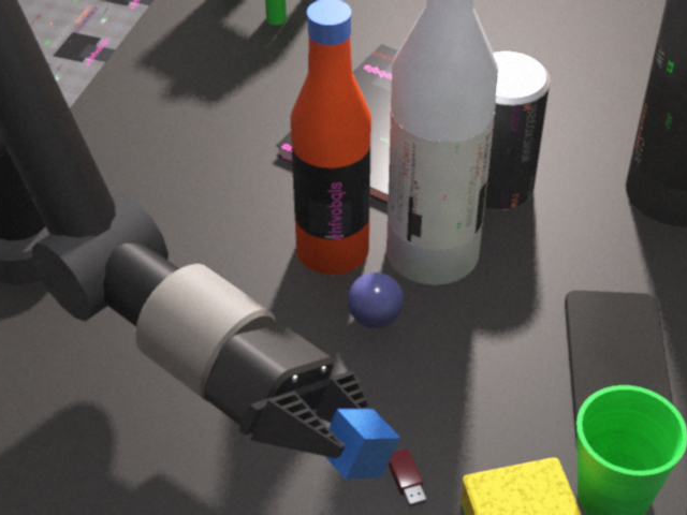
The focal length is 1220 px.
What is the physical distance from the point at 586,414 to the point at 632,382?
110 mm

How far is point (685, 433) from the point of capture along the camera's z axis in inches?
30.45

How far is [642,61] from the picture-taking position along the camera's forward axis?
1.171m

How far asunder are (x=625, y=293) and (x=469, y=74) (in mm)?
237

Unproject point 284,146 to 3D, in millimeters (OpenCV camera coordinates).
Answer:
(-51, -97, 1068)

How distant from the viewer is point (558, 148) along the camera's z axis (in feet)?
3.552

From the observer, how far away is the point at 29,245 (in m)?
0.952

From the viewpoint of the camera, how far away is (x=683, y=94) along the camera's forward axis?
3.031 ft

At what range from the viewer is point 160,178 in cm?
105.7

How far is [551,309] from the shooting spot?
950mm

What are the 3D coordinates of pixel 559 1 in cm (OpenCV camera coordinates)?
(22.2, -26.2, 124.1)

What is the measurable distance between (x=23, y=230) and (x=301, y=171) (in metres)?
0.225

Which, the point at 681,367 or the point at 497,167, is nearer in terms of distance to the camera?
the point at 681,367

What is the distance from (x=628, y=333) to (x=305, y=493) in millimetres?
279

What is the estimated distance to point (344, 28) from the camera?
2.716 ft

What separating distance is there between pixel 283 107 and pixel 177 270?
358 millimetres

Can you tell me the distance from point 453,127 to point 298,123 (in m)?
0.114

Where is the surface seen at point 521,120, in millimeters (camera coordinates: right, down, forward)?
(140, -108, 953)

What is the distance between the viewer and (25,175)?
81.4 cm
